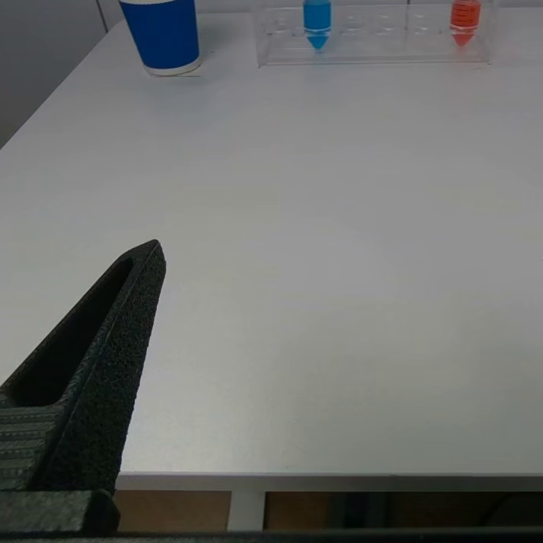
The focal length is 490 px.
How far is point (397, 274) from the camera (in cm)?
29.9
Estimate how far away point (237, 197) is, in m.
0.36
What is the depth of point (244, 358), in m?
0.26
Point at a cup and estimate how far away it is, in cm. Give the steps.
Pixel: (162, 34)
Opposite edges: (132, 39), (198, 33)
Apparent size = √((198 - 132)² + (39 - 33)²) = 66 px
Physical size ≈ 6.3 cm
Distance = focal length · physical size / apparent size = 490 · 6.3 / 66 = 46.8 cm
